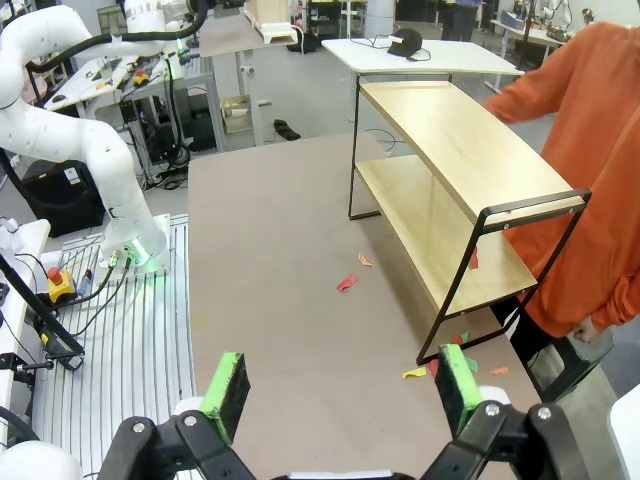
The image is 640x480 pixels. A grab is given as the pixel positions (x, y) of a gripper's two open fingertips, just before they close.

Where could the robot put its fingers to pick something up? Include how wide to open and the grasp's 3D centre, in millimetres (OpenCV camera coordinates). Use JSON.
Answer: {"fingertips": [[509, 195], [535, 224]], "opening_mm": 54, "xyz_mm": [242, -46, 382]}

